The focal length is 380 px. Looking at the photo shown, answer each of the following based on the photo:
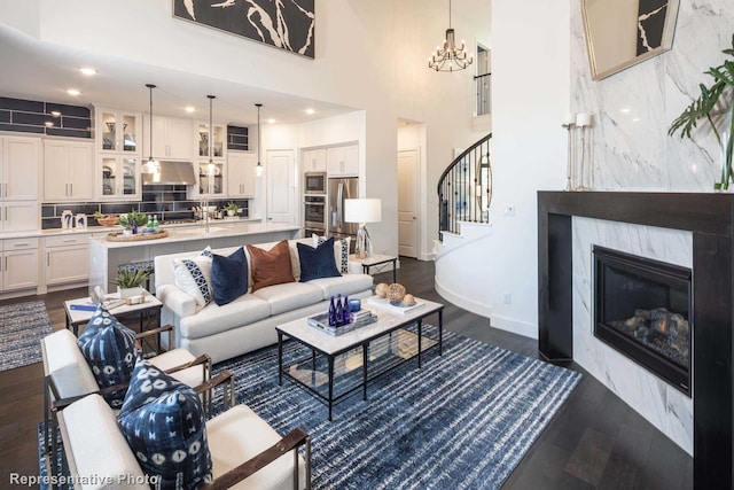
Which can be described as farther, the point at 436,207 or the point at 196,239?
the point at 436,207

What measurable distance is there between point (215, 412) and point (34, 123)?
631cm

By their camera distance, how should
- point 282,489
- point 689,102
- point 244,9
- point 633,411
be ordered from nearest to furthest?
point 282,489, point 689,102, point 633,411, point 244,9

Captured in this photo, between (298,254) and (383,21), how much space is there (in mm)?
4908

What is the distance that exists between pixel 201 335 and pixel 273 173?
5.49m

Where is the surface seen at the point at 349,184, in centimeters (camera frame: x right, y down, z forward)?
(-34, -116, 722)

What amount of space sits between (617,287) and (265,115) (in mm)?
6263

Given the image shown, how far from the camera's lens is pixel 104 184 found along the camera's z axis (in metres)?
6.60

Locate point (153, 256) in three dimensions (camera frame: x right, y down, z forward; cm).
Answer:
(-298, 16, 527)

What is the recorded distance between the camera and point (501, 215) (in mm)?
4184

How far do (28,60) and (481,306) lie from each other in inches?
236

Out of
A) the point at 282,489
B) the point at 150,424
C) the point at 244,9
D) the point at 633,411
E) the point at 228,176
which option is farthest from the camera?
the point at 228,176

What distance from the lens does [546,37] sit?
375 cm

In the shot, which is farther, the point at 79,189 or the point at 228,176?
the point at 228,176

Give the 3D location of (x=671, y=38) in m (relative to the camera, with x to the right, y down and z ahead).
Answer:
(1.88, -1.28, 2.34)

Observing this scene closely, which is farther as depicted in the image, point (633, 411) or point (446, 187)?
point (446, 187)

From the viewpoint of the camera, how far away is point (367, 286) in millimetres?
4891

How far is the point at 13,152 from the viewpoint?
18.0 ft

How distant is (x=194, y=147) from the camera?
7.56m

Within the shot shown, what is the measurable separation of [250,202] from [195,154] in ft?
5.24

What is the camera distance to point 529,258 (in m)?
3.99

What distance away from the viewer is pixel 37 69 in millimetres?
4523

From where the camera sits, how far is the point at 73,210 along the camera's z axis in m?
6.54
